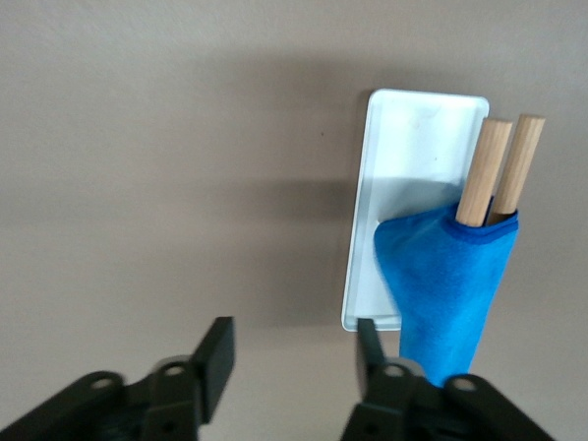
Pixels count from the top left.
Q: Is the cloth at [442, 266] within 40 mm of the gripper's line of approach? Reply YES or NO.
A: NO
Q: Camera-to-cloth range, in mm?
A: 247
